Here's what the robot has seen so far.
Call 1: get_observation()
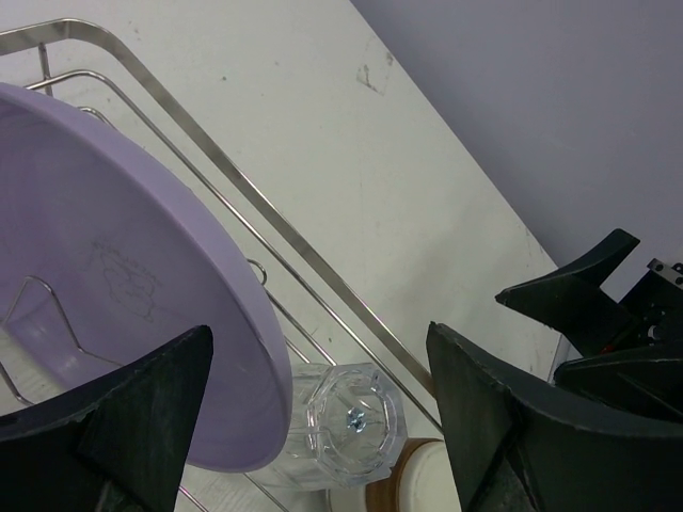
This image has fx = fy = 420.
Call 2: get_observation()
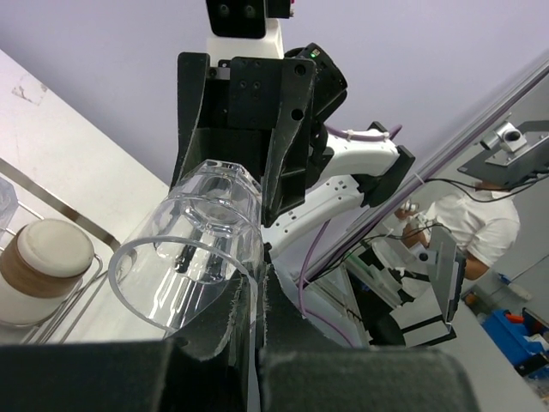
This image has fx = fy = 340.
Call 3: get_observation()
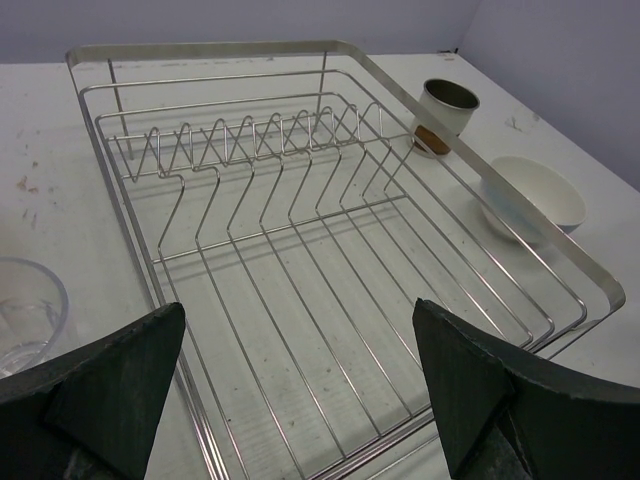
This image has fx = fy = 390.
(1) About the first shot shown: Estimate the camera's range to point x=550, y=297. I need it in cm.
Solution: 34.4 cm.
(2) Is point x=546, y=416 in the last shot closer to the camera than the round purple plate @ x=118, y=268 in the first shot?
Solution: Yes.
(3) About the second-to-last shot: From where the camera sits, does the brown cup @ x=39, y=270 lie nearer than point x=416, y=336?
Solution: Yes.
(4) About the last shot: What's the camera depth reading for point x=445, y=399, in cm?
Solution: 11.8 cm.
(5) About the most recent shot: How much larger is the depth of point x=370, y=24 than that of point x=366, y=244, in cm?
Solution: 31.6 cm.
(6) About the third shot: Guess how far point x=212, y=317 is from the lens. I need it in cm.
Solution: 32.1 cm.
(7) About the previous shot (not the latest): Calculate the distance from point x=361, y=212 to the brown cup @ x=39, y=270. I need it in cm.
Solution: 73.2 cm.
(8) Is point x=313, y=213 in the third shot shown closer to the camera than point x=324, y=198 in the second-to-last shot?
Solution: Yes.
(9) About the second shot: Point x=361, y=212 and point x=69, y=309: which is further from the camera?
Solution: Point x=361, y=212.
